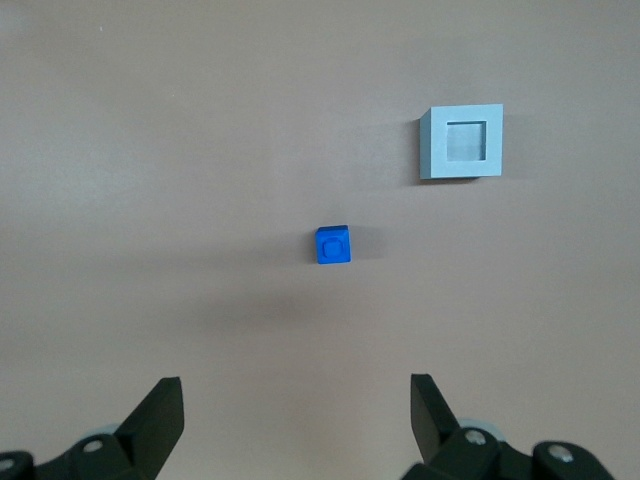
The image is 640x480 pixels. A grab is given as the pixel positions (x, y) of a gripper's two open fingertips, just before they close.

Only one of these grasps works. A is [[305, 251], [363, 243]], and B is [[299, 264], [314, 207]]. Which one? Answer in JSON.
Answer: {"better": "A", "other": "misses"}

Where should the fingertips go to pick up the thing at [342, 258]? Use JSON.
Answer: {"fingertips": [[311, 246], [357, 243]]}

